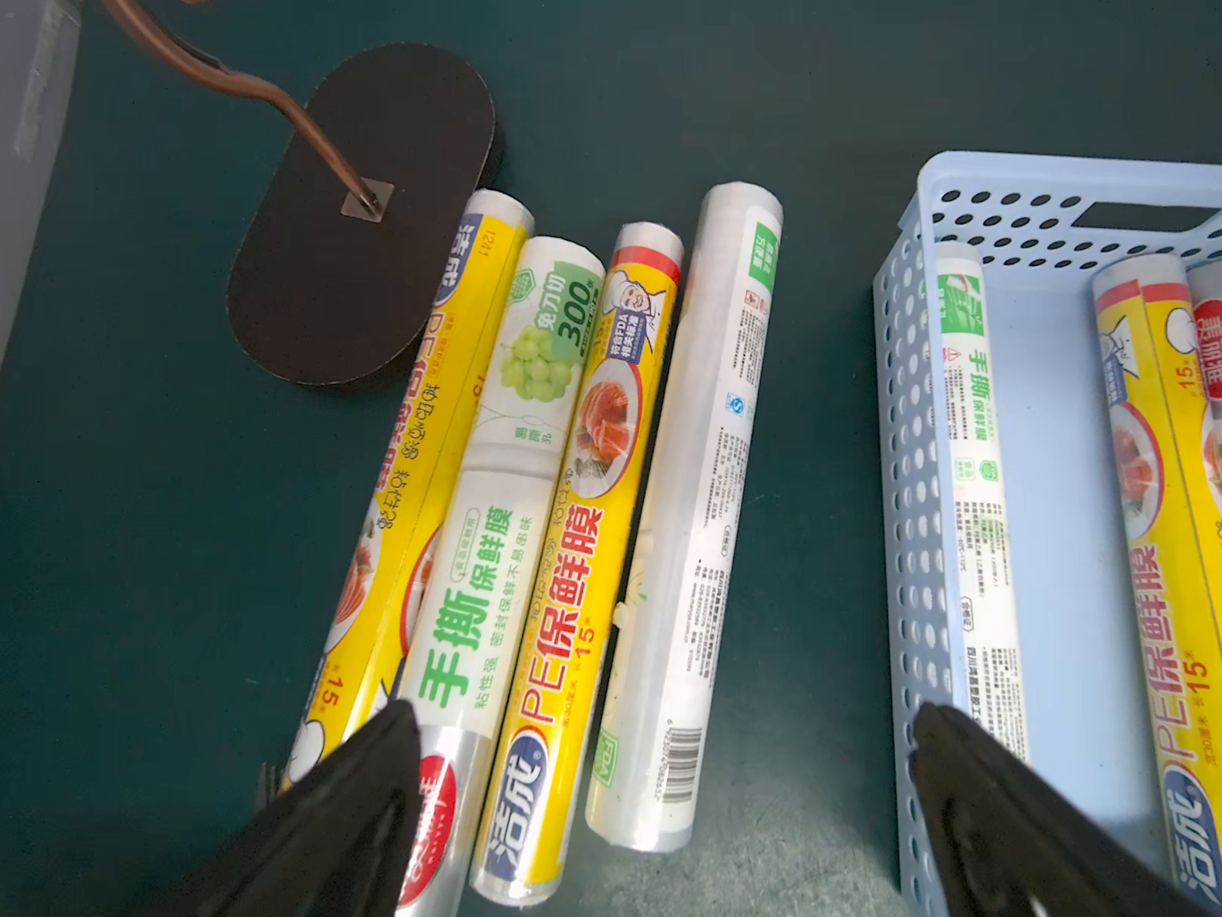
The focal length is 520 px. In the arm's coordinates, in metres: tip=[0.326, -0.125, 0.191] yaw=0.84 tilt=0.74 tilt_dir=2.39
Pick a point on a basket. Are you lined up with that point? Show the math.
Basket: at (1208, 218)
Going straight down, the gripper lands at: (669, 657)
Gap right in the image ≈ 0.281 m
Gap up in the image ≈ 0.200 m
Image right, in the arm's axes = (cos(yaw), sin(yaw)) = (cos(0.84), sin(0.84)) = (0.667, 0.745)
Image up, in the arm's axes = (-sin(yaw), cos(yaw)) = (-0.745, 0.667)
Move = gap right · image right + gap up · image up = 0.281 · (0.667, 0.745) + 0.200 · (-0.745, 0.667) = (0.038, 0.343) m
New position = tip + move = (0.326, -0.125) + (0.038, 0.343) = (0.364, 0.218) m
Distance to move = √(0.038² + 0.343²) = 0.345 m
Lined up (within 0.02 m)? 0.345 ≥ 0.02, so no
